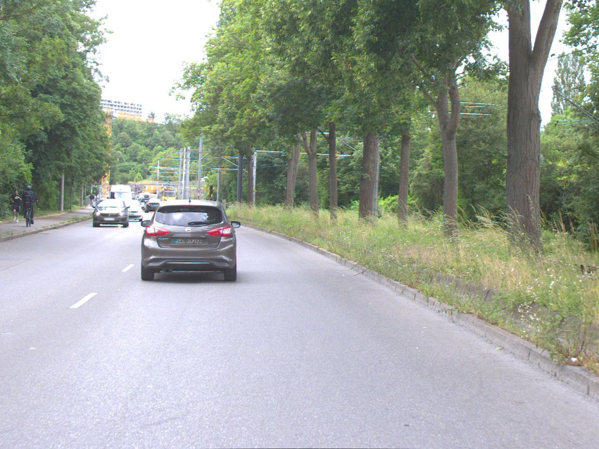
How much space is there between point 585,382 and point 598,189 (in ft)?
169

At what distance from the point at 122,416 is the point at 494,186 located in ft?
227

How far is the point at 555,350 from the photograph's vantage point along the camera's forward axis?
11148mm

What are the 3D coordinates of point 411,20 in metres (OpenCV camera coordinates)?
(2.00, -3.62, 22.86)

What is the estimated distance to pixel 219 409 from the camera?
9.35 m

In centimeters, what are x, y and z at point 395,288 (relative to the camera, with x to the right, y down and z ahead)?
(168, 111, 2240)

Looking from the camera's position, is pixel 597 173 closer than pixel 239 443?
No

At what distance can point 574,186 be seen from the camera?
2851 inches

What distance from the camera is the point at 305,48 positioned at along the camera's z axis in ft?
84.3

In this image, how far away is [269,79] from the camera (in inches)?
2149

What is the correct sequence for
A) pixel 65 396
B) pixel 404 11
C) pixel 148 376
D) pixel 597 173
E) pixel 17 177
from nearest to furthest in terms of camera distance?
1. pixel 65 396
2. pixel 148 376
3. pixel 404 11
4. pixel 597 173
5. pixel 17 177

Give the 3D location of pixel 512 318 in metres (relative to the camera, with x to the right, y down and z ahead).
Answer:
(2.42, 1.06, 14.56)

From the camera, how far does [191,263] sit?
74.1 feet

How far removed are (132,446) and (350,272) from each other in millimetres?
19430

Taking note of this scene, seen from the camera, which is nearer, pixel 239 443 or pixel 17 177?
pixel 239 443

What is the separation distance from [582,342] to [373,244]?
20338 mm

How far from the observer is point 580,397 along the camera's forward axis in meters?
10.1

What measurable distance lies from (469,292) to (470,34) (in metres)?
7.09

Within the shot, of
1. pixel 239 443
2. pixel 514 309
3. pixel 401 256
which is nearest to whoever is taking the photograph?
pixel 239 443

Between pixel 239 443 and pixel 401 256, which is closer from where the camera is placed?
pixel 239 443

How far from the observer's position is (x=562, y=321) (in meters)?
11.2

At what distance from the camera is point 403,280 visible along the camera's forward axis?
22.8 metres

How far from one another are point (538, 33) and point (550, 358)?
1405cm
